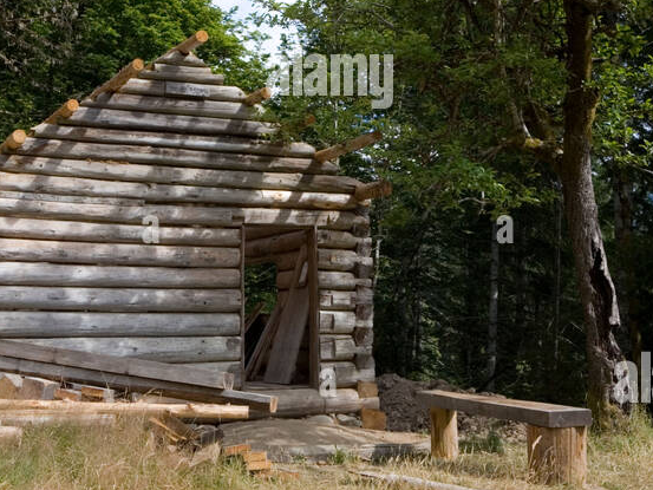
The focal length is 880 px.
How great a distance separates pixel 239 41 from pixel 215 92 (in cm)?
1394

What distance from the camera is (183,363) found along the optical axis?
12.1 metres

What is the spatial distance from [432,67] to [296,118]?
223 cm

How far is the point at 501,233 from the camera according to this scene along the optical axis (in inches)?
765

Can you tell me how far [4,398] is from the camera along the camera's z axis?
9.35m

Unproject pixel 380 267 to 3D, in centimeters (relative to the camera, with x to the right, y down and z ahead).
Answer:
(174, 66, 2844)

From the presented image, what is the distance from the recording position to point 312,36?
1237 cm

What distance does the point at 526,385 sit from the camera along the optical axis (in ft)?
68.9

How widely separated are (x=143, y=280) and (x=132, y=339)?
0.79 meters

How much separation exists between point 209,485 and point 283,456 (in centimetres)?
247

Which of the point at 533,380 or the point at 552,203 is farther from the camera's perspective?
the point at 552,203

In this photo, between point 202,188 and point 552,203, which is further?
point 552,203

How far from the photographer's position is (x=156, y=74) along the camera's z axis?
40.8 feet

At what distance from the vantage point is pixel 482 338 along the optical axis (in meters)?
28.0

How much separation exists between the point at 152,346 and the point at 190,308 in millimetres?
714

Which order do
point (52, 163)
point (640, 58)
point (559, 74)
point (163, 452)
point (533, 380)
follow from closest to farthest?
1. point (163, 452)
2. point (559, 74)
3. point (52, 163)
4. point (640, 58)
5. point (533, 380)

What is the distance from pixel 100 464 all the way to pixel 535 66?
20.8 ft

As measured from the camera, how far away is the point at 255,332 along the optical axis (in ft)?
60.7

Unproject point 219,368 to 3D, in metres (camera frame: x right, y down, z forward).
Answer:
(-1.45, 1.63, 12.15)

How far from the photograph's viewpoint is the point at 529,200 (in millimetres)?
12143

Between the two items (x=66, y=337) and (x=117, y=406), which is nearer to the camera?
(x=117, y=406)

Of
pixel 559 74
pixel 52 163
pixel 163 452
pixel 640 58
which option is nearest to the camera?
pixel 163 452

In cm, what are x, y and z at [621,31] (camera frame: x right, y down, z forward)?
(399, -289, 1159)
